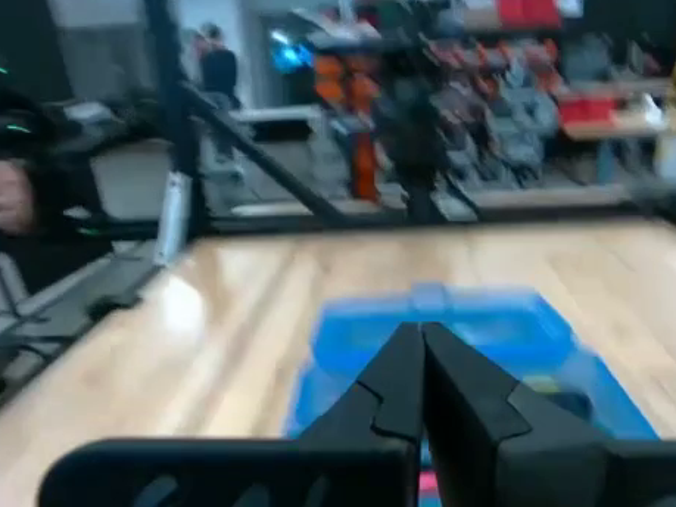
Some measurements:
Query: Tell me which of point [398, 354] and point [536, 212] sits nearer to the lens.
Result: That's point [398, 354].
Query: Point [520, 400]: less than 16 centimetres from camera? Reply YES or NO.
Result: YES.
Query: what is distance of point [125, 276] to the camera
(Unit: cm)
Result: About 64.6 centimetres.
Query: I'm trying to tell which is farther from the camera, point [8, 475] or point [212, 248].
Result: I'd go with point [212, 248].
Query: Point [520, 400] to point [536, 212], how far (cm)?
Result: roughly 69.1 centimetres
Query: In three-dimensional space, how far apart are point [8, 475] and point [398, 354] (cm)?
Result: Around 36.6 centimetres.
